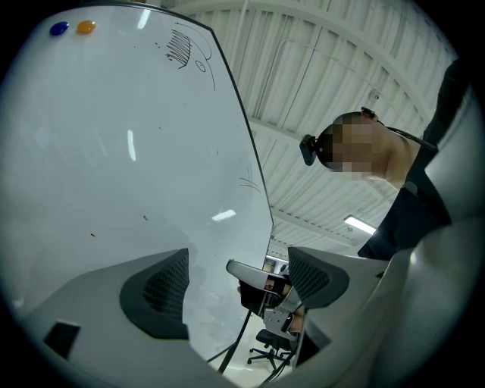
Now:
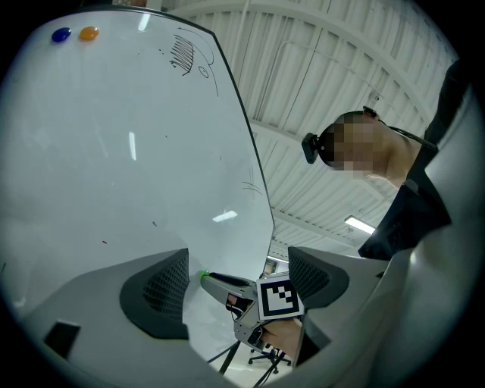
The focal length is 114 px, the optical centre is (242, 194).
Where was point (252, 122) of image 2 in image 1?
[251, 120]
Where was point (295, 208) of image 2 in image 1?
[294, 207]
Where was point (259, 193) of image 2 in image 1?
[257, 190]
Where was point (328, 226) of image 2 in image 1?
[327, 226]
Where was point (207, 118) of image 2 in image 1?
[203, 113]
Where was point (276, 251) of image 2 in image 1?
[275, 251]
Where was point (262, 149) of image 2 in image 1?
[261, 148]
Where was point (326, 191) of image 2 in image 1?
[326, 190]
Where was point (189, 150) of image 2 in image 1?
[185, 145]
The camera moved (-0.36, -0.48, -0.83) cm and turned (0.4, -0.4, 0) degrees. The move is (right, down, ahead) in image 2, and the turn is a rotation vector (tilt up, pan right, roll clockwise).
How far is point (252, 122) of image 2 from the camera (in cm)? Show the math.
Match in image 1: (251, 120)
Lens distortion: too large to triangulate
Depth ≈ 124.9 cm
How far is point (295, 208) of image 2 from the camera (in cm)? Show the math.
Match in image 1: (294, 207)
Lens distortion: small
Without the rotation = (294, 207) rotated by (-0.4, 0.4, 0) degrees = (295, 208)
Parallax in x = 295 - 295 = 0 px, too small to triangulate
Depth ≈ 216.5 cm
